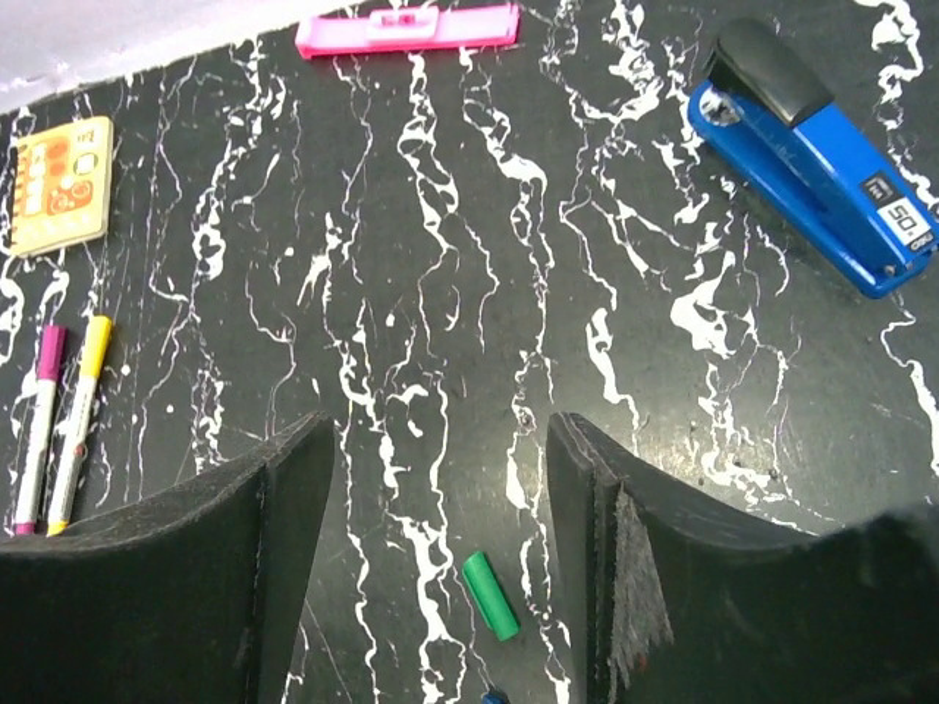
Operator: If I tell the robot to shift its gripper rightward in the camera frame, will that help it reach the blue stapler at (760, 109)?
(A) yes (B) no
Robot: A
Operator: After turning the picture upside down, would the blue stapler end up nearer the bottom edge than the green cap at (484, 587)?
(A) no (B) yes
Robot: B
Operator: Should a stitched panorama frame go on the right or left edge to reveal more space on the side of the gripper opposite the blue stapler?
(A) right (B) left
Robot: B
